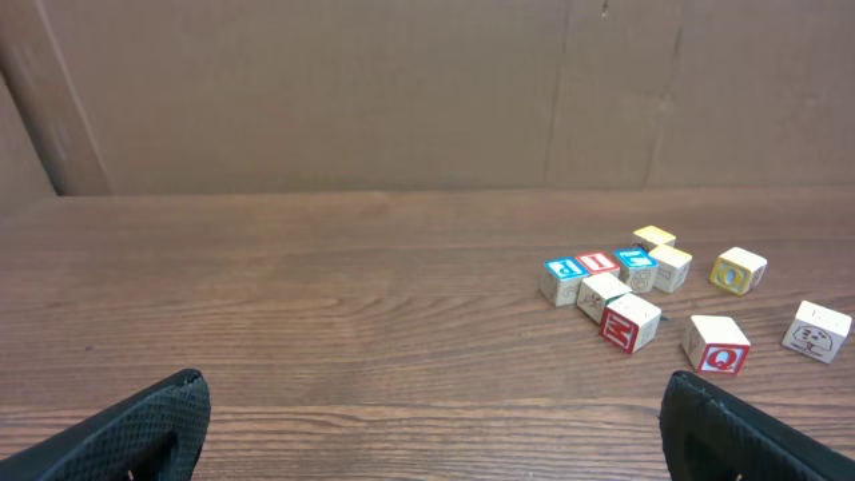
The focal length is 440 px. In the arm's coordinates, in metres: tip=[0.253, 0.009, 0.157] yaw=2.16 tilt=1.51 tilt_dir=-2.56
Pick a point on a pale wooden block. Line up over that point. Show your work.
Pale wooden block: at (631, 318)
Where the gripper would land: below the image
Gap right in the image ≈ 0.155 m
Gap up in the image ≈ 0.191 m
Image right, in the arm's axes = (cos(yaw), sin(yaw)) = (cos(2.16), sin(2.16)) = (-0.556, 0.831)
Image up, in the arm's axes = (-sin(yaw), cos(yaw)) = (-0.831, -0.556)
Move = gap right × image right + gap up × image up = 0.155 × (-0.556, 0.831) + 0.191 × (-0.831, -0.556) = (-0.245, 0.023) m
New position = tip + move = (0.253, 0.009) + (-0.245, 0.023) = (0.008, 0.032) m
Length of the move = √((-0.245)² + 0.023²) = 0.246 m
Lined up to begin with (within 0.02 m)? 0.246 ≥ 0.02, so no
